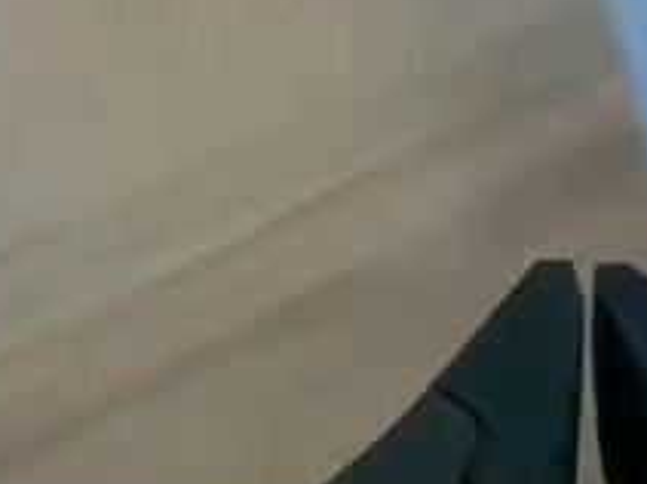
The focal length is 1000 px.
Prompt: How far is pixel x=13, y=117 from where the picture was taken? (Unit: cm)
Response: 11.2cm

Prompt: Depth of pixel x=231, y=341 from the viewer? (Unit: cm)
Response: 11.4cm

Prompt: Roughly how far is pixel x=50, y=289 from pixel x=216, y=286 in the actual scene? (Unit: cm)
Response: 1.7cm

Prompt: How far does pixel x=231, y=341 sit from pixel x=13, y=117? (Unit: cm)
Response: 3.3cm

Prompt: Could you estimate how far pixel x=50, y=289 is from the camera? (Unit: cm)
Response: 11.2cm

